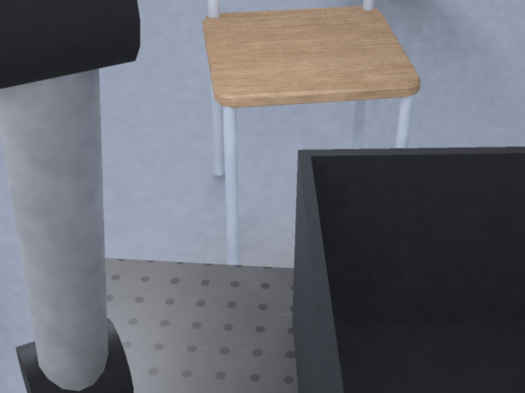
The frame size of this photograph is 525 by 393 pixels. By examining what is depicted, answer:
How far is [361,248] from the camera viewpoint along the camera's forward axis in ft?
2.779

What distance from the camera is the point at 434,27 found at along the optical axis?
3072 mm

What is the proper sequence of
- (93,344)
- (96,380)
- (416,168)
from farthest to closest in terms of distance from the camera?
(416,168) → (96,380) → (93,344)

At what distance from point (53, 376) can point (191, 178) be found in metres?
1.636

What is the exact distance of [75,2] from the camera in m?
0.390

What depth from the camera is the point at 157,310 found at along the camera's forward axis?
0.929 meters

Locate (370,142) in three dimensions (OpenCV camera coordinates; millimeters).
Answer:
(311, -155, 2442)

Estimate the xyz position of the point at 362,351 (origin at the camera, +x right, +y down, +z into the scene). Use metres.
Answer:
(0.104, 0.161, 0.877)

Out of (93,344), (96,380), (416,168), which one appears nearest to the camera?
(93,344)

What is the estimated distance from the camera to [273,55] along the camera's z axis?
1877 millimetres

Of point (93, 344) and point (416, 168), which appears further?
point (416, 168)

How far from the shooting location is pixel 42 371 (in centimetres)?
67.8

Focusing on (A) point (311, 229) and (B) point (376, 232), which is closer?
(A) point (311, 229)

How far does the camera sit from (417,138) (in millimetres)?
2460

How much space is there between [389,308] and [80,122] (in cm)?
52.3

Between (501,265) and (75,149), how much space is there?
1.764ft

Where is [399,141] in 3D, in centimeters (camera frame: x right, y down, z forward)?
(29.9, -12.1, 185.7)

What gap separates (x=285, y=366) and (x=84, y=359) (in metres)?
0.273

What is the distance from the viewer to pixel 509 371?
0.856 meters

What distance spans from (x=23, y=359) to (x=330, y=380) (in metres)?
0.267

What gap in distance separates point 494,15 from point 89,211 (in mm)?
2895

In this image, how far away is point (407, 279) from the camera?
87.4 cm
